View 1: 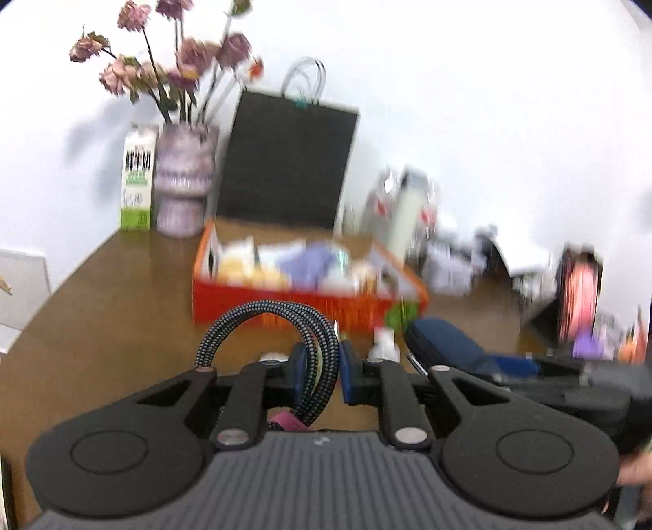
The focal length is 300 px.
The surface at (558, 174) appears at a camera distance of 819mm.
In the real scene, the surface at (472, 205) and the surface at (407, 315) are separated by 563mm, point to point.
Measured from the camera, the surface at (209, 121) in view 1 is 587mm away.
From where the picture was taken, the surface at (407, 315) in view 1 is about 433mm away.
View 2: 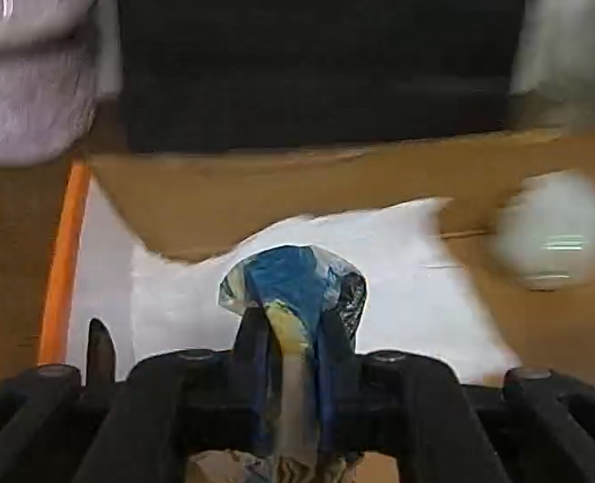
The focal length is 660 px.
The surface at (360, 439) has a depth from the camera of 98mm.
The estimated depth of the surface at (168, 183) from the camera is 333mm.
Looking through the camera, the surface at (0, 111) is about 393mm away.
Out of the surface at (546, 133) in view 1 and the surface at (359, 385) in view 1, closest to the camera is the surface at (359, 385) in view 1.
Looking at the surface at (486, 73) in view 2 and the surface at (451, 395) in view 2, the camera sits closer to the surface at (451, 395) in view 2.
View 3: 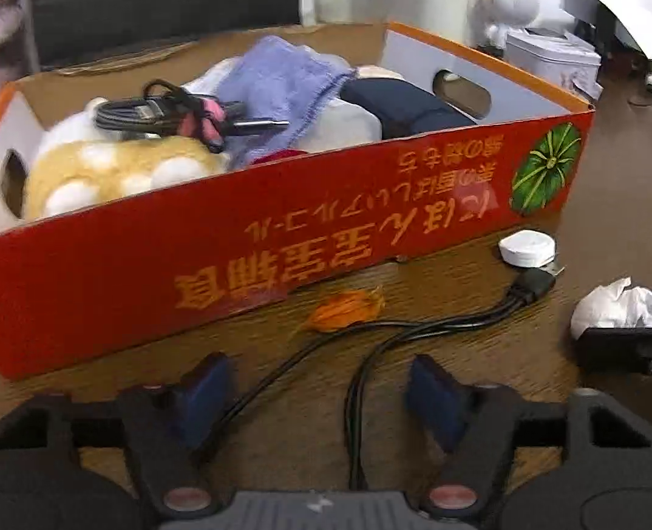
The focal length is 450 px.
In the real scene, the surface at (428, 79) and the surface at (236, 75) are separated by 151mm, point to point.
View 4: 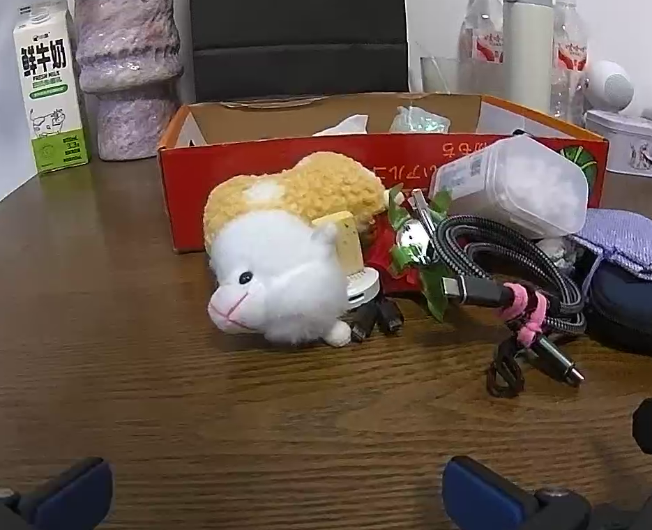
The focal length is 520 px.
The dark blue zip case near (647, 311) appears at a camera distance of 214mm.
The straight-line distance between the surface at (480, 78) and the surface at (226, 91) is 334mm.
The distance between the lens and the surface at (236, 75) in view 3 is 288mm.
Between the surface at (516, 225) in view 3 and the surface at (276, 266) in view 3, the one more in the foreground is the surface at (276, 266) in view 3.
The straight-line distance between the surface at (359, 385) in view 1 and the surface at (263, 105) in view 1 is 578mm.
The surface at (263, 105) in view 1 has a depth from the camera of 524mm.
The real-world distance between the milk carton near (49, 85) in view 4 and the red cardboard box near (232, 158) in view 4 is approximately 409mm.
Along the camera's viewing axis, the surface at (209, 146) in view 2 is 421mm out.
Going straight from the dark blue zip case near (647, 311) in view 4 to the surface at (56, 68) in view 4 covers 645mm.
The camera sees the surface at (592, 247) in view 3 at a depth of 230mm.
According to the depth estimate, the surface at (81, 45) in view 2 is 404mm from the camera.
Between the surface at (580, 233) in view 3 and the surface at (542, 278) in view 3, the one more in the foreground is the surface at (542, 278) in view 3.
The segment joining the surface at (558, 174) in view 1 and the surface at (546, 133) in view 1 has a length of 170mm.
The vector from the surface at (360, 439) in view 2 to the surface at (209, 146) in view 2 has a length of 342mm.
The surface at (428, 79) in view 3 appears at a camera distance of 334mm.
